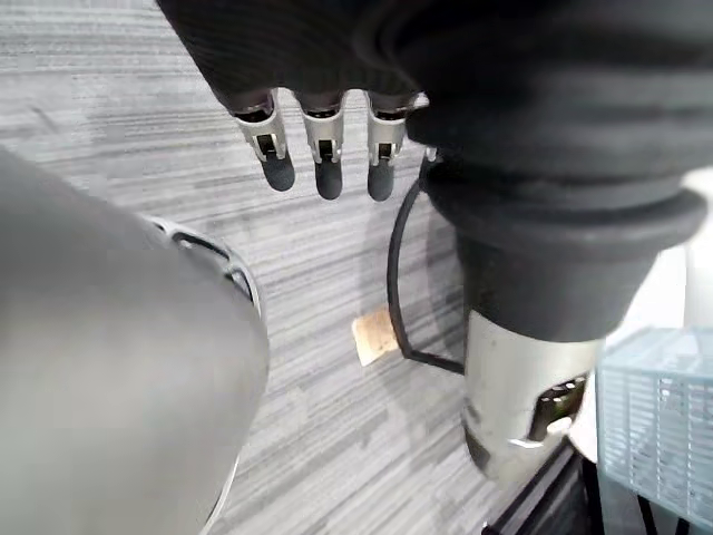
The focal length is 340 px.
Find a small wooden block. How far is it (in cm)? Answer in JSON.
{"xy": [372, 329], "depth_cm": 75.9}
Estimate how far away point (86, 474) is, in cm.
10.8
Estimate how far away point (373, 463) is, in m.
0.775
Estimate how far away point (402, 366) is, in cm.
80.8
